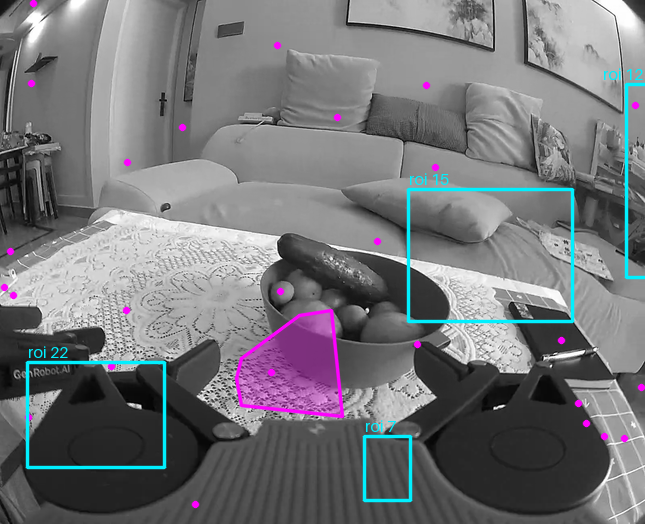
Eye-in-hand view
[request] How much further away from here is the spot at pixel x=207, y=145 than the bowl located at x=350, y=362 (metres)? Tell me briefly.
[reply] It's 1.16 m deeper.
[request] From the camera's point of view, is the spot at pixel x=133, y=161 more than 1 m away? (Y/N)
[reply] Y
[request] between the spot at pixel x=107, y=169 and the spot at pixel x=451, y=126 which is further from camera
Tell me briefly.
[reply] The spot at pixel x=107, y=169 is further away.
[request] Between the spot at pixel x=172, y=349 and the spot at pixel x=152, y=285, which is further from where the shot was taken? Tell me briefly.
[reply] The spot at pixel x=152, y=285.
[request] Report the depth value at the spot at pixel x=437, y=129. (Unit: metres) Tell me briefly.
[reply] That's 1.22 m.
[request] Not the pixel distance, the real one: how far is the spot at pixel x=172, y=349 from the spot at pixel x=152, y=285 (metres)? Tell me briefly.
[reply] I get 0.16 m.
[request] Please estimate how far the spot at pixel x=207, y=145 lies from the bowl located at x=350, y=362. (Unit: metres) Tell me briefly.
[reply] Around 1.49 m.
